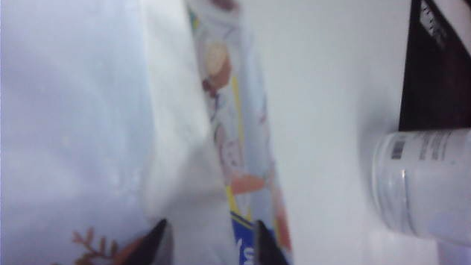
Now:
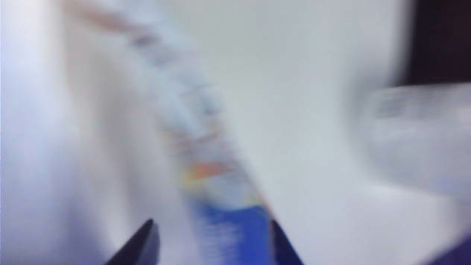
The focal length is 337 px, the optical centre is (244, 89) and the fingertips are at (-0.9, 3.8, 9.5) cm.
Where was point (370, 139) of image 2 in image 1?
[377, 182]
